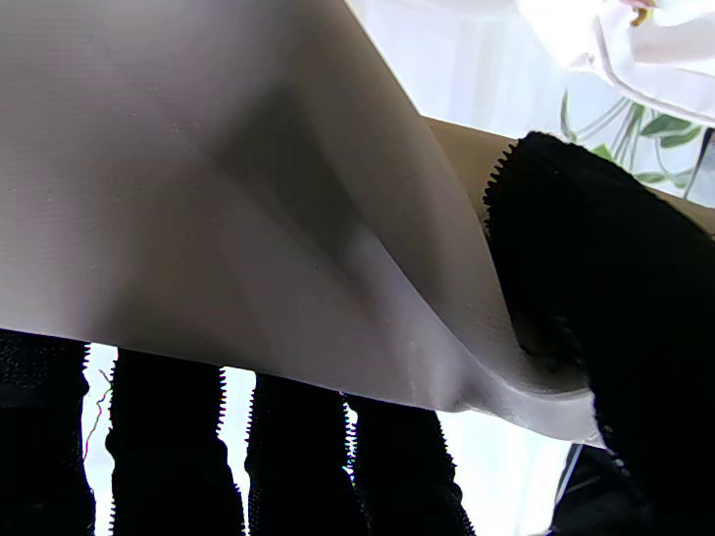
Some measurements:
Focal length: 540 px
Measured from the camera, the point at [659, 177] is 104.3 centimeters away.
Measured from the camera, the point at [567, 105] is 88.9 centimeters away.
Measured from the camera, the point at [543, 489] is 127.7 centimeters away.
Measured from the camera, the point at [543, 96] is 82.1 centimeters away.
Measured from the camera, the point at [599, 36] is 49.0 centimeters away.
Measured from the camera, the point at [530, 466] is 120.0 centimeters away.
